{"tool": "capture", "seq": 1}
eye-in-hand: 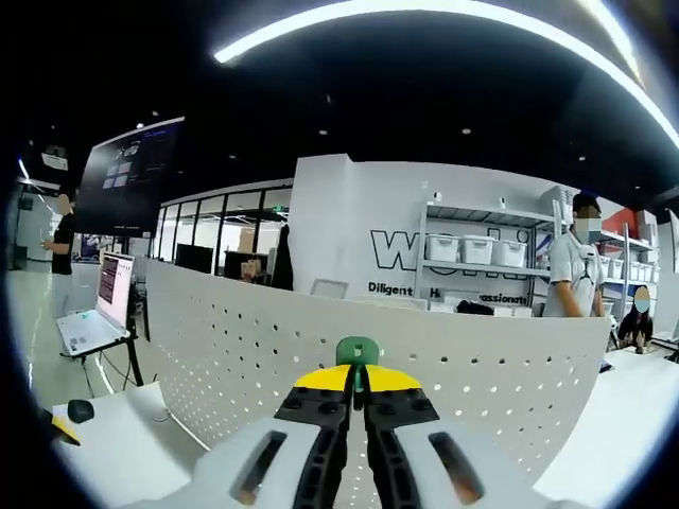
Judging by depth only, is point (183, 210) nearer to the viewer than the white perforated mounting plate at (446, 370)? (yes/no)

No.

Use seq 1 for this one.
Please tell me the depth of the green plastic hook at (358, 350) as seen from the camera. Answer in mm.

124

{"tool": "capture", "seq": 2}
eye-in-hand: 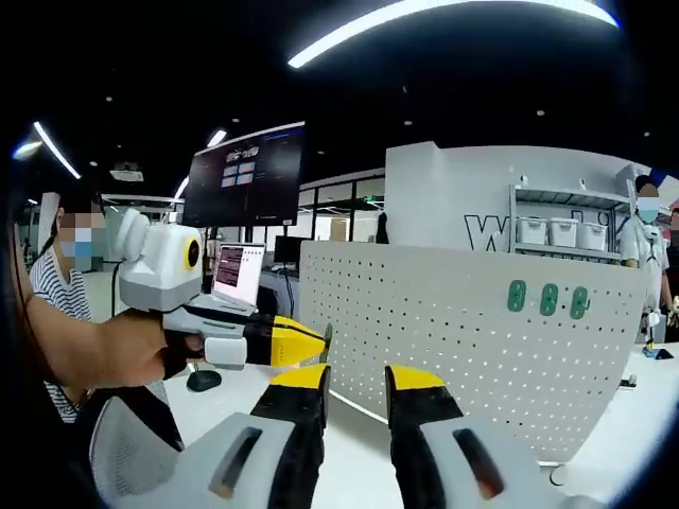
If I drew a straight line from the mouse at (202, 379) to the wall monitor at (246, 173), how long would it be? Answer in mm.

656

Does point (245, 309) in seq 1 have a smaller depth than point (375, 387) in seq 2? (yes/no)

Yes.

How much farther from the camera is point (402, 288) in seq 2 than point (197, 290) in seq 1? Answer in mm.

125

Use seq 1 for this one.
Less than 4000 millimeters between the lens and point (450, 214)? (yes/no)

Yes.

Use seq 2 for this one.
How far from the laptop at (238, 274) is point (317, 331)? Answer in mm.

477

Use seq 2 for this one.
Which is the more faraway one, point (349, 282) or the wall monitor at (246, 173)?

wall monitor at (246, 173)

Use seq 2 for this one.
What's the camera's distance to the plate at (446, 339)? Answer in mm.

317

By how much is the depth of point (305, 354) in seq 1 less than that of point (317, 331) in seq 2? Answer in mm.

322

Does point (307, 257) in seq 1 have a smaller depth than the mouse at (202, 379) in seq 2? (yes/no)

No.

